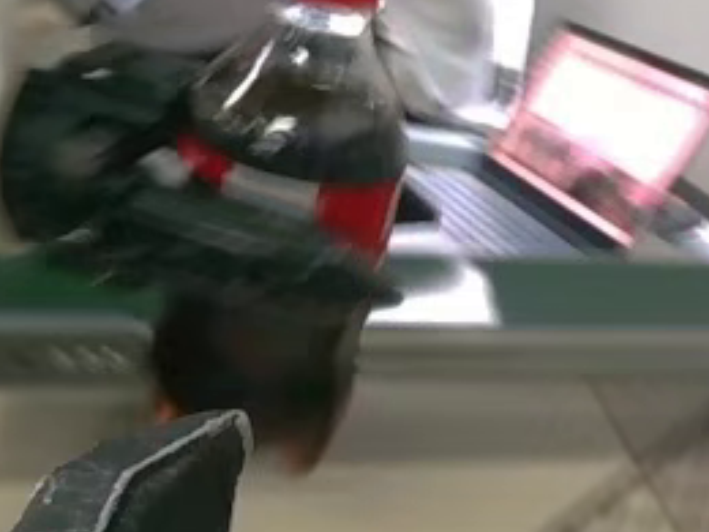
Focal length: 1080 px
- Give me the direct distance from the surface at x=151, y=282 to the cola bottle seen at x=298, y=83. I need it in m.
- 0.069 meters
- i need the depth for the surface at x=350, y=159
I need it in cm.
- 31.0 centimeters
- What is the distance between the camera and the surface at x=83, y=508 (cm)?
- 7.5 centimeters
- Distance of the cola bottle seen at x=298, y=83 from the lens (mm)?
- 307 millimeters
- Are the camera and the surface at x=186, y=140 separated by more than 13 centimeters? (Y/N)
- Y
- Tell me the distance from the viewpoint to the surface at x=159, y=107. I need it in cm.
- 31.5 centimeters
